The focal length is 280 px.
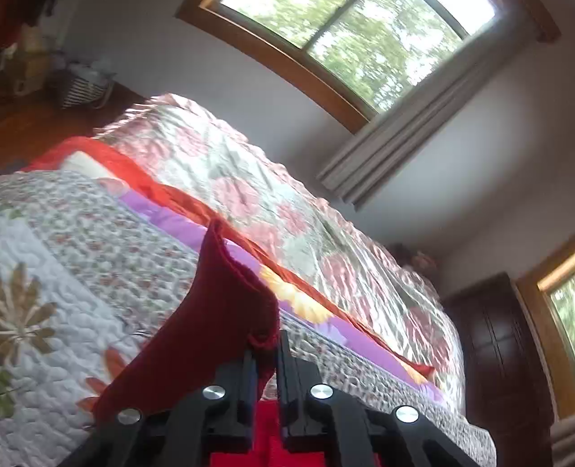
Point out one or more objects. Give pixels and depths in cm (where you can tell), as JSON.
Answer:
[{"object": "window", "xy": [356, 29]}, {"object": "pink flowered cover", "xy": [266, 186], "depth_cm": 114.5}]

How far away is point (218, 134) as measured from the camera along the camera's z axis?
1120mm

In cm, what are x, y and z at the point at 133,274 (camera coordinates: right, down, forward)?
(-21.8, 5.3, 34.6)

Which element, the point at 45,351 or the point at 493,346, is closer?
the point at 45,351

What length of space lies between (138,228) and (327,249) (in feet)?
2.859

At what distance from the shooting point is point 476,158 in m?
1.515

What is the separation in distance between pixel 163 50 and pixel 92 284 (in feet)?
5.919

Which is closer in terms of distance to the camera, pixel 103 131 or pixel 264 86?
pixel 103 131

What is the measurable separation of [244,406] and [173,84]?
1969 mm

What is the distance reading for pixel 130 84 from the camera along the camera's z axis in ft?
5.063

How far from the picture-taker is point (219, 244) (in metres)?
0.127

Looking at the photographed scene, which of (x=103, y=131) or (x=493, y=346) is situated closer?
(x=103, y=131)

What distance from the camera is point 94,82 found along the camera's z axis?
51.62 inches

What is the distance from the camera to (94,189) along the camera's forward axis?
1.271 ft

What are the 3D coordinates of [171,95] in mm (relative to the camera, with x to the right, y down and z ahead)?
(-513, -656, 1086)

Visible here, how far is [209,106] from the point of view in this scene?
163.4cm

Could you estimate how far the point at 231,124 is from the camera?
5.555 ft

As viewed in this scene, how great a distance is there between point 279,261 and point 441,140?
4.388ft
